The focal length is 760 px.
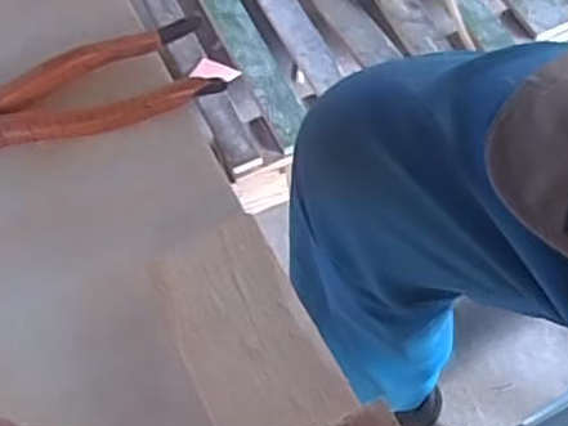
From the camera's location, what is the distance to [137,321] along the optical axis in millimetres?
344

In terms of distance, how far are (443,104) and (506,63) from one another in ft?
0.179

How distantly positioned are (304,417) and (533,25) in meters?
0.889

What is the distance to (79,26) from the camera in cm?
44.6

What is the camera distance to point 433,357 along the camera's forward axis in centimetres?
78.2

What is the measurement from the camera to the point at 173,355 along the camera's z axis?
33.6 cm

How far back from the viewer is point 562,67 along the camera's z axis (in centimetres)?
49.5

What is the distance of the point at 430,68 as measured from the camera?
54.5 centimetres

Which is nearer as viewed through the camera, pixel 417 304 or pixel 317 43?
pixel 417 304

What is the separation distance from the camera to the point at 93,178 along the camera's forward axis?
1.288 ft

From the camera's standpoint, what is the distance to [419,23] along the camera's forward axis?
106.4 centimetres

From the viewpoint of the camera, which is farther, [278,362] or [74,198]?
[74,198]

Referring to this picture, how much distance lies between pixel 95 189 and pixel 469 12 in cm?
80.9

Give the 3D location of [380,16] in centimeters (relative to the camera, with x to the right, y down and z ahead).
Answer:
(13.8, -28.0, 109.0)

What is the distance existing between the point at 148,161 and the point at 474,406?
26.84 inches

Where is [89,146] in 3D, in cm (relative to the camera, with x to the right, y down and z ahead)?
(-10.2, -3.5, 40.2)

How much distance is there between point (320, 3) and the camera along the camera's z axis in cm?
113.3

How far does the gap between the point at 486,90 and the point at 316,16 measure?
0.645m

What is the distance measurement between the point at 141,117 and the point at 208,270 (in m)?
0.101

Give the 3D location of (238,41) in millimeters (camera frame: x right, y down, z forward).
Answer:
(-63, -240, 1076)

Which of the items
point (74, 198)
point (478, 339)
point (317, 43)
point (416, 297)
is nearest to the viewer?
point (74, 198)

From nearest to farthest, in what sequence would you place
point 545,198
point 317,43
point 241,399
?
point 241,399 < point 545,198 < point 317,43

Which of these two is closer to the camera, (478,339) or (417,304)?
(417,304)
